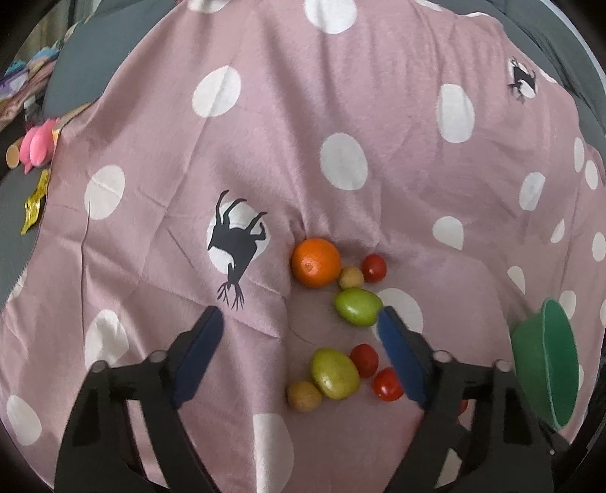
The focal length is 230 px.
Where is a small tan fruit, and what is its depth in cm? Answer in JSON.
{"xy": [352, 278], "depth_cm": 21.7}
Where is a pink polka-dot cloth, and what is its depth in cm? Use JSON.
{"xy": [396, 129], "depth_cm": 23.4}
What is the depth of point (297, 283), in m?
0.219
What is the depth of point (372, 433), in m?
0.144
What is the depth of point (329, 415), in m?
0.151
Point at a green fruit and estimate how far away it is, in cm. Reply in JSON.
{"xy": [335, 375], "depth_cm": 14.8}
